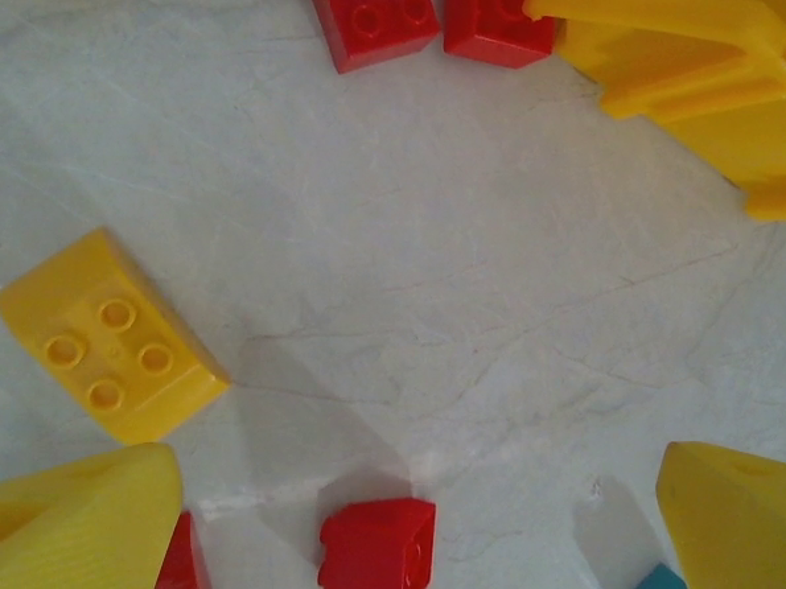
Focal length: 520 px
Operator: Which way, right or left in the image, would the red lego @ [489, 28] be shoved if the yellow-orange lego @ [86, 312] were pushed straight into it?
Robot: right
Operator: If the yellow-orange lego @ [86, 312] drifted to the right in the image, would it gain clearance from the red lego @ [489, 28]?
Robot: no
